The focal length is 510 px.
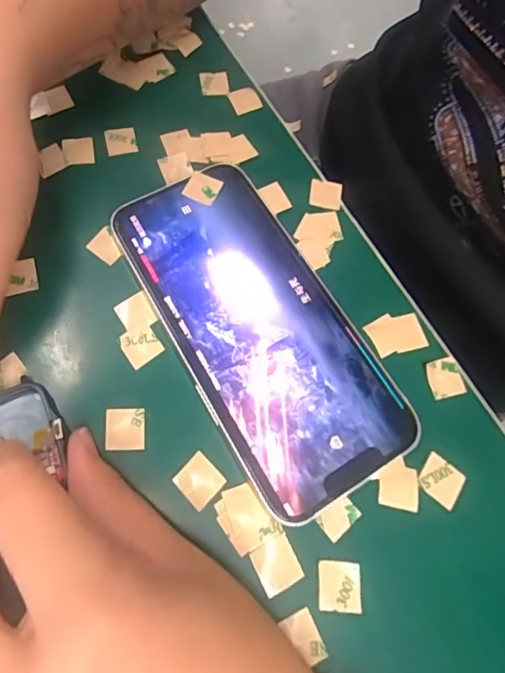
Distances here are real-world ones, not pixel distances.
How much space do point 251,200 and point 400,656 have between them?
0.179 m

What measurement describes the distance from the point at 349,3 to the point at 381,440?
1.468 meters

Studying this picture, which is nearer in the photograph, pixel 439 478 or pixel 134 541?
pixel 134 541

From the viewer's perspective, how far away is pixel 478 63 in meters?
0.235

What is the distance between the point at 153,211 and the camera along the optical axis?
224 mm

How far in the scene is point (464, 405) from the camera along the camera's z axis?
0.243m

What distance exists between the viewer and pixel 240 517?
0.692 ft

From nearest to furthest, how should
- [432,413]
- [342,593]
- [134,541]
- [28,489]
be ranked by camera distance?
[28,489], [134,541], [342,593], [432,413]

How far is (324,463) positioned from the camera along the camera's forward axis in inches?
8.44

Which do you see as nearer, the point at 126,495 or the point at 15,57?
the point at 15,57

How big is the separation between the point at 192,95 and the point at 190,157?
0.044 m

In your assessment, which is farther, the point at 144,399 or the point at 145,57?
the point at 145,57

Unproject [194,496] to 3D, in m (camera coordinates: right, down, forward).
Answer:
(-0.024, 0.057, 0.208)

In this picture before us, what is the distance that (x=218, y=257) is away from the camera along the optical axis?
0.742ft

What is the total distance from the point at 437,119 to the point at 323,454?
0.586ft

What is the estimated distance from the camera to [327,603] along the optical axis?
0.213m

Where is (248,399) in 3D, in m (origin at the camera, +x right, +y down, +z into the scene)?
(-0.004, 0.022, 0.214)

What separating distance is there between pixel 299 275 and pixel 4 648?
164 mm

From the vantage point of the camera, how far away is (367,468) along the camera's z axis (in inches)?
8.58

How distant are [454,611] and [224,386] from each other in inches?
4.38

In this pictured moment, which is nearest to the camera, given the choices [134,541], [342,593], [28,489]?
[28,489]

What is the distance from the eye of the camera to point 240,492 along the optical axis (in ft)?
0.699

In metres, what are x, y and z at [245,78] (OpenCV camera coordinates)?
(-0.003, -0.143, 0.264)
